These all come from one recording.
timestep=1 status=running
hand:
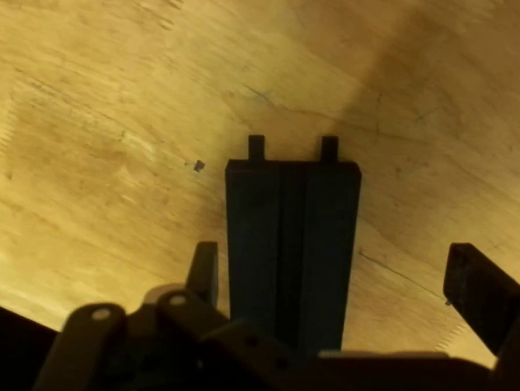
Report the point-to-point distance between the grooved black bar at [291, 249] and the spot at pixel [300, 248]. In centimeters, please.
0.4
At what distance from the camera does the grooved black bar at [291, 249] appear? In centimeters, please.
21.6
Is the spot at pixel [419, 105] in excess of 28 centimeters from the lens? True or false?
False.
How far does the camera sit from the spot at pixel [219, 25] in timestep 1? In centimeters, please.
18.7
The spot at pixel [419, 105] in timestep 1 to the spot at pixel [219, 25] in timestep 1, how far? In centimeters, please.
9.7
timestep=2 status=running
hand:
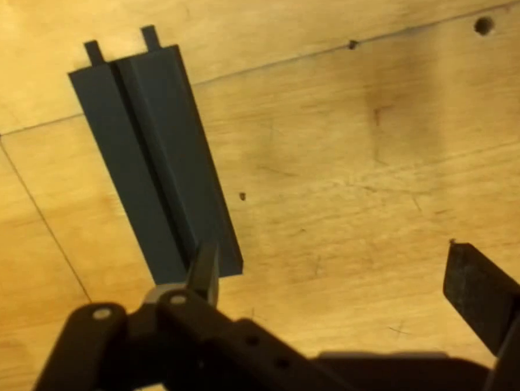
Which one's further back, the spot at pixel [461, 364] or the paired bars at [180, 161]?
paired bars at [180, 161]
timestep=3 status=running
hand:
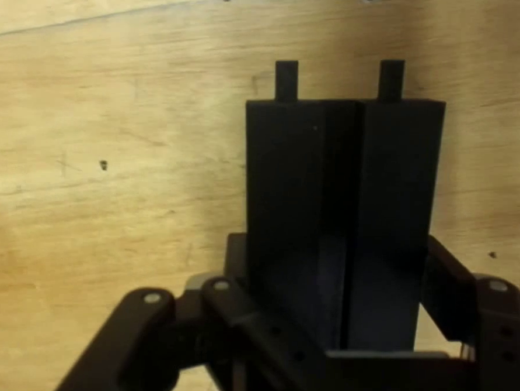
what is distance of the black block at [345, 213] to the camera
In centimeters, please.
15.2
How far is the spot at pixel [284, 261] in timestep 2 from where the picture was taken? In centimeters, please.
30.6
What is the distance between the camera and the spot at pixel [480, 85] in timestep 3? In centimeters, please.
22.3
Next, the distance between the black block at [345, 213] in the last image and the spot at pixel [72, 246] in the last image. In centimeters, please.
18.9
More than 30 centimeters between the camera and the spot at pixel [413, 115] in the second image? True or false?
False.
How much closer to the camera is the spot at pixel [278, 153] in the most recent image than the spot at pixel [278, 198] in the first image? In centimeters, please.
6.7
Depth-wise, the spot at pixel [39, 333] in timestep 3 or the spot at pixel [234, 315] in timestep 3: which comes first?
spot at pixel [234, 315] in timestep 3
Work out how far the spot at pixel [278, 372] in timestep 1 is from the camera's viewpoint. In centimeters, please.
8.0
